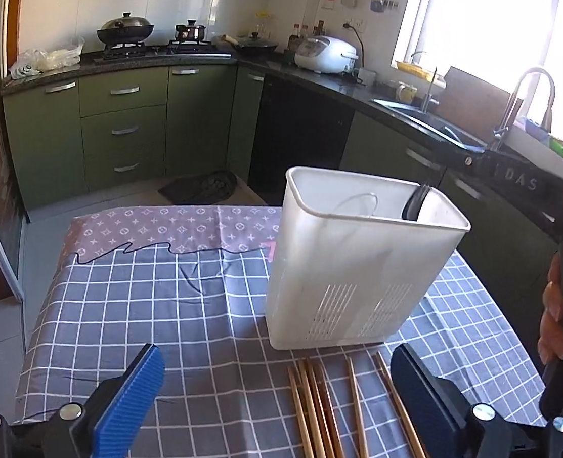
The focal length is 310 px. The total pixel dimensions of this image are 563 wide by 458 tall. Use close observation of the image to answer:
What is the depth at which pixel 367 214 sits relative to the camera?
0.253m

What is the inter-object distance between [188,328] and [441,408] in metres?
0.254

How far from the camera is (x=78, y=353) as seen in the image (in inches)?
8.91

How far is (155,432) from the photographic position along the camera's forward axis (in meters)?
0.189

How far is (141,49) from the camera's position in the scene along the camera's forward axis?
142.0 cm

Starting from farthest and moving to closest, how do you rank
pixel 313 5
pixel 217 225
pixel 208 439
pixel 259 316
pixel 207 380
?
1. pixel 313 5
2. pixel 217 225
3. pixel 259 316
4. pixel 207 380
5. pixel 208 439

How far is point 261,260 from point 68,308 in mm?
231

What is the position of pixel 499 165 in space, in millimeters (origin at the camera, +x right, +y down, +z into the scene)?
(116, -37, 135)

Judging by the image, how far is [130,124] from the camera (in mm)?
1440

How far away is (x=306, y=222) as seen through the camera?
188 mm

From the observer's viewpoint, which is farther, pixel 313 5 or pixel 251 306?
pixel 313 5

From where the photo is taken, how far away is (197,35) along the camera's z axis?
61.25 inches

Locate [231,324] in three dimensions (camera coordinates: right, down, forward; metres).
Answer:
(-0.048, 0.092, 0.291)

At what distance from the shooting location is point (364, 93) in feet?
3.943

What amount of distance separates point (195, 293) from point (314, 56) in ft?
4.868

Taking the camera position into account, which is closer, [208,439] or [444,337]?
[208,439]

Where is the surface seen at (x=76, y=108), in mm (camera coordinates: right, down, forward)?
(-984, -620, 1196)

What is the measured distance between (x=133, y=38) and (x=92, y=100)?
42.9 centimetres

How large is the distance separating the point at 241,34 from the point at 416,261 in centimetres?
227.3

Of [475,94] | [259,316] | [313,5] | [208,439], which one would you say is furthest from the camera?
[313,5]

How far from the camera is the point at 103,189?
1.558 m

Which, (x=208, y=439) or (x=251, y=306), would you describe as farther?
(x=251, y=306)

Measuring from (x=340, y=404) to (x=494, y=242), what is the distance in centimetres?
74.1
